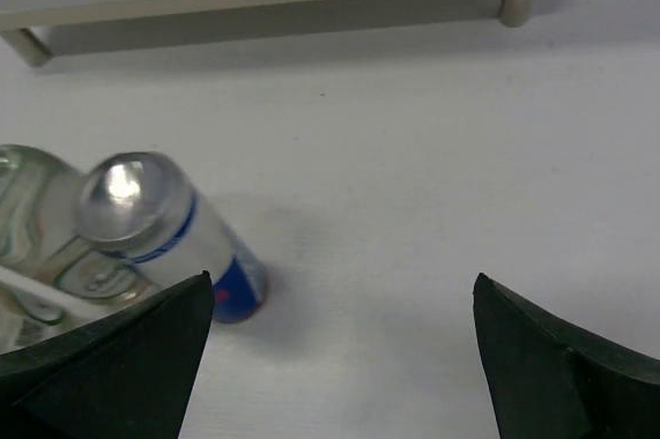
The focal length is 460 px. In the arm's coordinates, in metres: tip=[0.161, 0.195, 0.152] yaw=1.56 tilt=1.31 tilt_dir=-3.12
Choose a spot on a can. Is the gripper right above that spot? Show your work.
Can: pixel (141, 211)
Going straight down, the gripper lands at: (383, 364)
Offset right in the image ≈ -0.089 m
Offset up in the image ≈ 0.042 m
Image right, in the arm's axes = (cos(yaw), sin(yaw)) = (cos(1.56), sin(1.56)) = (0.011, 1.000)
Image up, in the arm's axes = (-sin(yaw), cos(yaw)) = (-1.000, 0.011)
Move = offset right × image right + offset up × image up = -0.089 × (0.011, 1.000) + 0.042 × (-1.000, 0.011) = (-0.043, -0.089) m
New position = tip + move = (0.161, 0.195) + (-0.043, -0.089) = (0.118, 0.106) m
Distance to move = √((-0.043)² + (-0.089)²) = 0.099 m
Lined up (within 0.02 m)? 0.099 ≥ 0.02, so no
